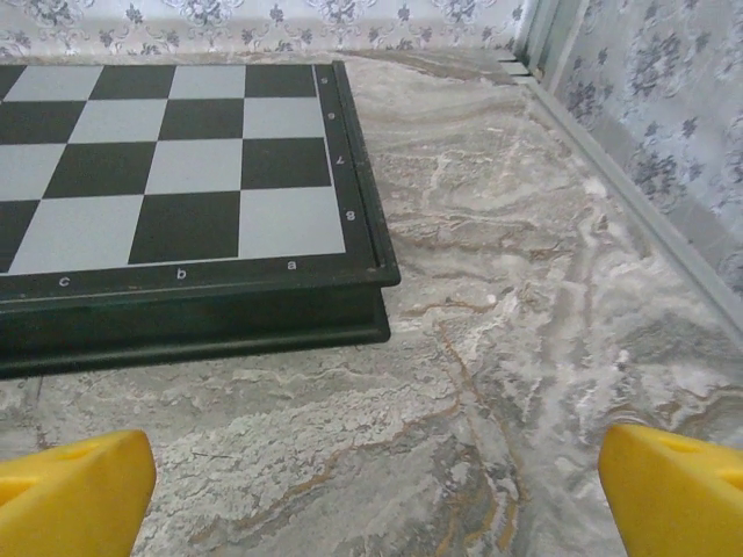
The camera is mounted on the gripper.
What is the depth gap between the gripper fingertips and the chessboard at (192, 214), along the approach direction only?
around 10.9 centimetres
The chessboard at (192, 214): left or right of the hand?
left
